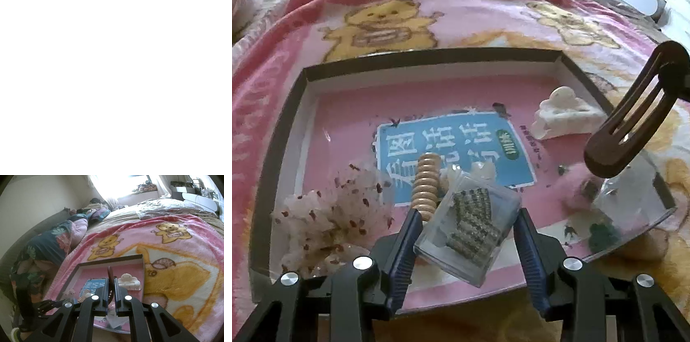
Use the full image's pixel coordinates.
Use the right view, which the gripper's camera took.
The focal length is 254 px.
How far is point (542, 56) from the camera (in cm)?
28.0
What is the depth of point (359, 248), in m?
0.126
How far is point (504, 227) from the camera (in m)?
0.105
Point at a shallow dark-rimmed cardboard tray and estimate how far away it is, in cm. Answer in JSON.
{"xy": [426, 56], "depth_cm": 24.9}
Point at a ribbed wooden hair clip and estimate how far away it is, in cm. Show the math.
Location: (426, 183)
Edge pixels: (413, 185), (439, 188)
Span in the image = √((439 - 413)² + (188 - 185)²) = 26 px
Actual span ≈ 1.8 cm
Depth = focal length · actual span / span in the image = 254 · 1.8 / 26 = 17.6 cm
